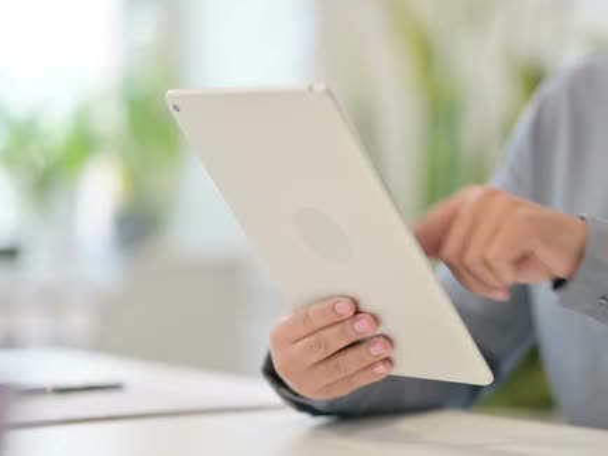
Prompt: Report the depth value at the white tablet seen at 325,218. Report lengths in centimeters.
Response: approximately 122.5 cm

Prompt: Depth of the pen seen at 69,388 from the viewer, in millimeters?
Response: approximately 1584 mm

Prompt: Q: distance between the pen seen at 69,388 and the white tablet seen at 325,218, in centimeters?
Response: approximately 45.0 cm

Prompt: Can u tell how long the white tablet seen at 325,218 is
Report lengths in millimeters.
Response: approximately 263 mm

